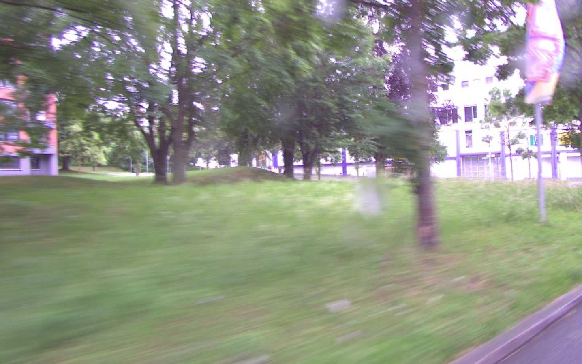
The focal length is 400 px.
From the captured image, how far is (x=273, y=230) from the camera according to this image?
6.80m

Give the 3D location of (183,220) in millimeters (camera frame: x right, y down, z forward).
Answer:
(-2114, 730, 8192)

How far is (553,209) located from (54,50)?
12329 millimetres

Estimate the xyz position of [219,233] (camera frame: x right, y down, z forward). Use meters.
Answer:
(-1.28, 0.89, 7.41)

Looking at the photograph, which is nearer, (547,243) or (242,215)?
(547,243)

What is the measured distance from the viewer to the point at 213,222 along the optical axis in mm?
8141

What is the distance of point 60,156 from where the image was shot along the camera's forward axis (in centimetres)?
5279

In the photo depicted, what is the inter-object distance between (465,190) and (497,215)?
2413mm

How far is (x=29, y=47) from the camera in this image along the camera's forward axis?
6.58m

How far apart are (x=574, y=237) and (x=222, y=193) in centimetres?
810

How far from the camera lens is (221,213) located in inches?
345

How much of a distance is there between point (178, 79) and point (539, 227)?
15937 mm

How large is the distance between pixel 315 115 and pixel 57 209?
19.5m

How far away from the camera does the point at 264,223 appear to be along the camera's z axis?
7.28 m

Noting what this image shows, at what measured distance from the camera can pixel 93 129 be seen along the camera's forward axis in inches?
968

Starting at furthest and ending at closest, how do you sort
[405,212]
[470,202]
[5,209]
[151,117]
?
[151,117] > [470,202] > [5,209] > [405,212]

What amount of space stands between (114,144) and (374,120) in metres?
27.8

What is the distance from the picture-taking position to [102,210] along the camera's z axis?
24.6ft

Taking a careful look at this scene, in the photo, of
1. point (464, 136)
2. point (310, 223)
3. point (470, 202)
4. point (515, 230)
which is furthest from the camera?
point (464, 136)

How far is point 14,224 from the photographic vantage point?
7298 millimetres

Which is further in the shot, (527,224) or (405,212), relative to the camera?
(527,224)

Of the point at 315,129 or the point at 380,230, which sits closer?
the point at 380,230

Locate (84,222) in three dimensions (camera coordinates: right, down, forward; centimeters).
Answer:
(-373, 71, 760)
